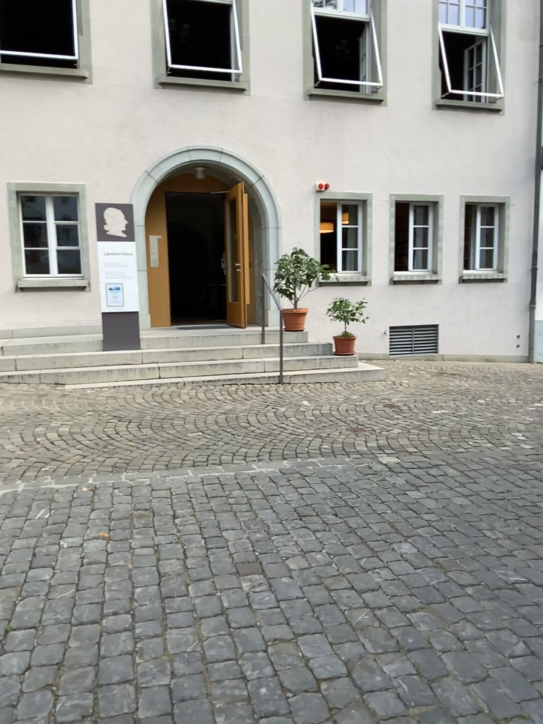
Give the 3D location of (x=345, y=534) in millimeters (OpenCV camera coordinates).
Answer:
(407, 982, 3373)

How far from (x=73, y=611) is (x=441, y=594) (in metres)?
1.60

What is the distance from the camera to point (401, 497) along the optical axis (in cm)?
403

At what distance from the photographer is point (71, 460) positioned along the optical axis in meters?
4.66

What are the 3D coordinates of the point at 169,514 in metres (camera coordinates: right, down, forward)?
(-0.62, 0.94, 3.63)

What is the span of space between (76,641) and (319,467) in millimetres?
2693

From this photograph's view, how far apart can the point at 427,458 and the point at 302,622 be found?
2.81 metres

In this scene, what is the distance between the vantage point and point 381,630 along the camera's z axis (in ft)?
7.87

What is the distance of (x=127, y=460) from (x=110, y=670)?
266cm

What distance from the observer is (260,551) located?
10.3ft

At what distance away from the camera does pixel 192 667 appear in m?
2.15

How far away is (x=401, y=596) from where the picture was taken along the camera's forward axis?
267cm

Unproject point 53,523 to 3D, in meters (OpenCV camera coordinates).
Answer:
(-1.27, 0.95, 3.47)

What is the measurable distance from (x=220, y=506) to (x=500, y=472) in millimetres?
2247

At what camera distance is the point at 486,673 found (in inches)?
84.7

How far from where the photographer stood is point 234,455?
498cm

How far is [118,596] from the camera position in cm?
263
